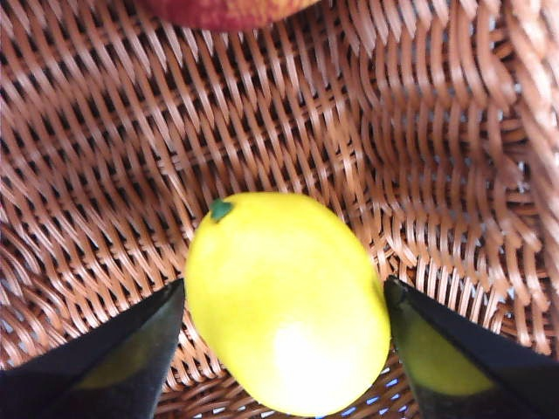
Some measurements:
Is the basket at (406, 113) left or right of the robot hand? right
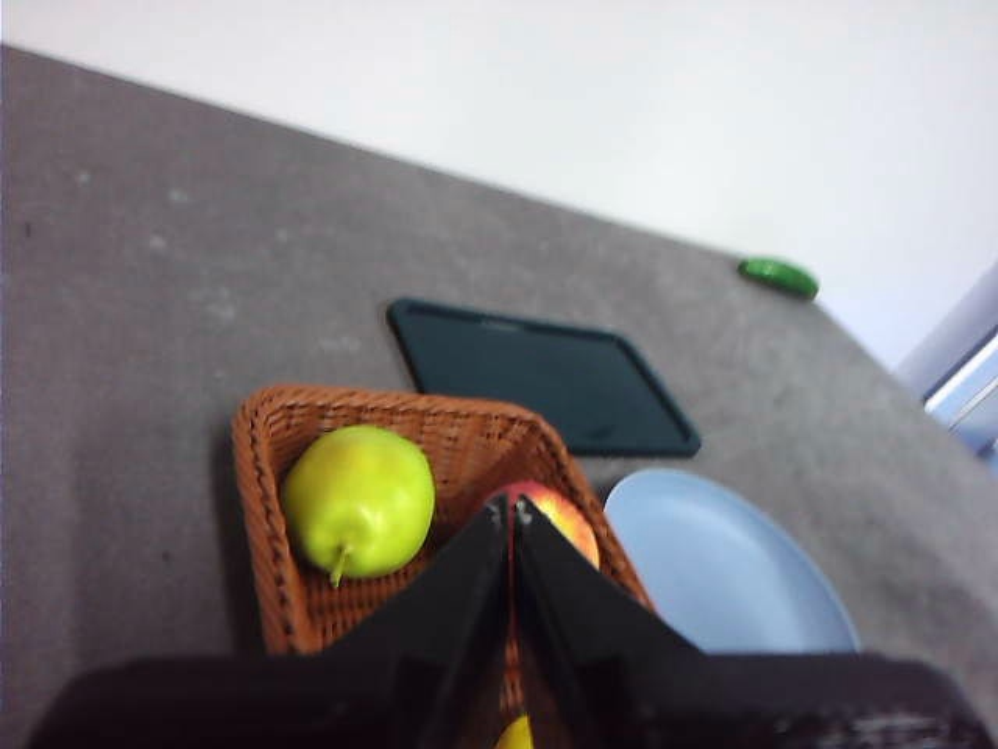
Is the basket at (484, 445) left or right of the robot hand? left
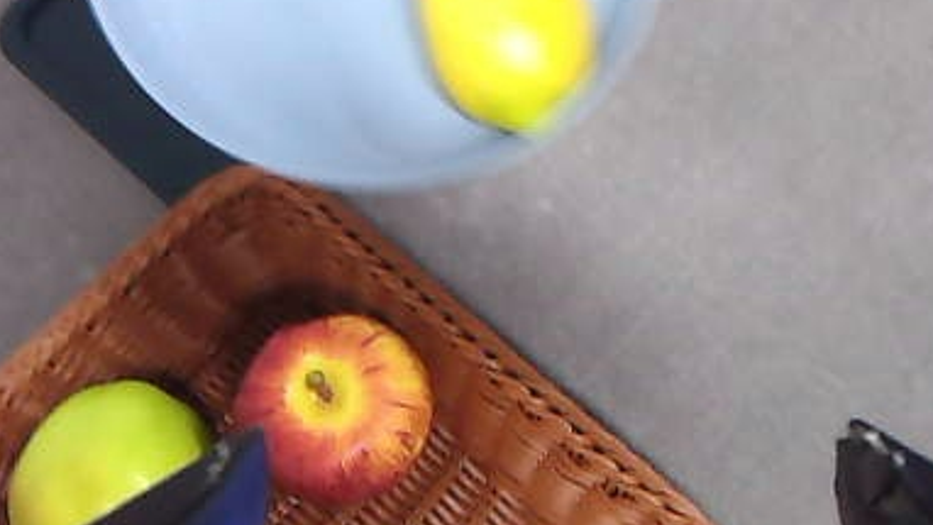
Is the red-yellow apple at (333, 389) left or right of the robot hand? left
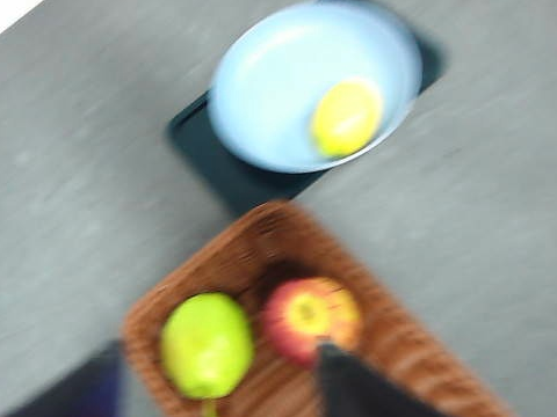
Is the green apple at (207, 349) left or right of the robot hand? left
